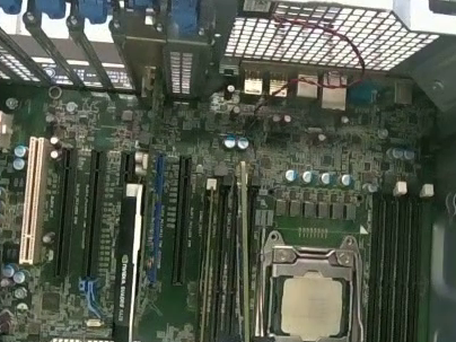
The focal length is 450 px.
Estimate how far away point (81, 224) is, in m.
0.313
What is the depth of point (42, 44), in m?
0.235
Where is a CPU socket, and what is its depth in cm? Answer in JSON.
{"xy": [309, 310], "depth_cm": 31.4}
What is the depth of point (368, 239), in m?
0.329
